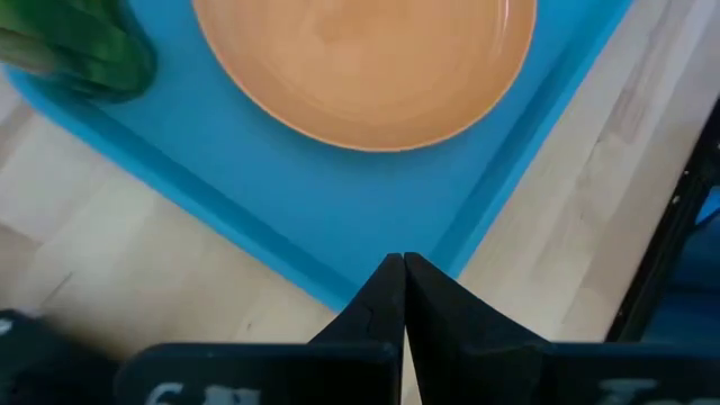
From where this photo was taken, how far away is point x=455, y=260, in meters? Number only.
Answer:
0.27
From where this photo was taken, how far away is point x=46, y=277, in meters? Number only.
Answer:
0.24
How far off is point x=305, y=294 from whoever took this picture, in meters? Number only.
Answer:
0.27
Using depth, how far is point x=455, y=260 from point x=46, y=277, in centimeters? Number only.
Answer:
28
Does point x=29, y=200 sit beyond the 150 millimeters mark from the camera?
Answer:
yes
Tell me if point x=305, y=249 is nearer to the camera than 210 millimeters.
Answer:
no
